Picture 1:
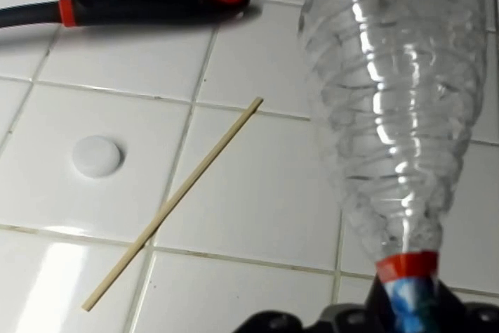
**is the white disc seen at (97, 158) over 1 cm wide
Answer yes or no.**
Yes.

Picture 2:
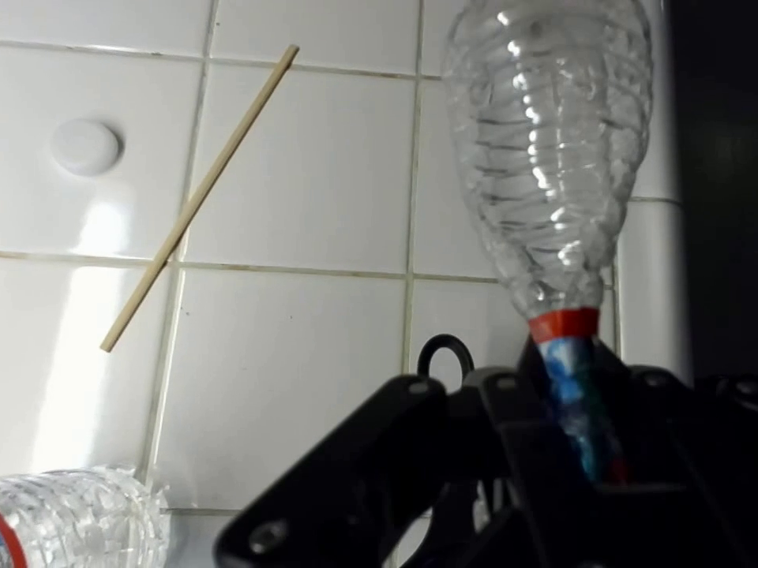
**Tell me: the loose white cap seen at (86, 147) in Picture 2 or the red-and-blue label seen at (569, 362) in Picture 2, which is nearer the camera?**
Of the two, the loose white cap seen at (86, 147) in Picture 2 and the red-and-blue label seen at (569, 362) in Picture 2, the one nearest the camera is the red-and-blue label.

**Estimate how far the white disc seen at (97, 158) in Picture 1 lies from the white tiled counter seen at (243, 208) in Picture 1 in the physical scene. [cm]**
A string stretched from the white tiled counter seen at (243, 208) in Picture 1 to the white disc seen at (97, 158) in Picture 1 would measure 10.6 cm.

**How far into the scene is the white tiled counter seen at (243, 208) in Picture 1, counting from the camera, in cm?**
From the lens, the white tiled counter seen at (243, 208) in Picture 1 is about 33.0 cm away.

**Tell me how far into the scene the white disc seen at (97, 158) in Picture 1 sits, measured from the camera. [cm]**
The distance between the lens and the white disc seen at (97, 158) in Picture 1 is 34.3 cm.

